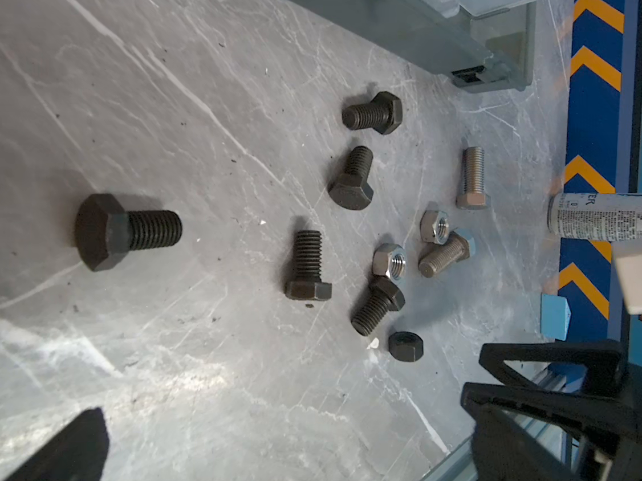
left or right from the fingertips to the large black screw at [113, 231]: Left.
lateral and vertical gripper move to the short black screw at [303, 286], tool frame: Right 0.008 metres, down 0.030 metres.
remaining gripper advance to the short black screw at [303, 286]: 0.095 metres.
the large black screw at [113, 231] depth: 0.124 metres.
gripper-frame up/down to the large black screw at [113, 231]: Up 0.027 metres.
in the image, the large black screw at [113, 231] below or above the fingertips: Above.
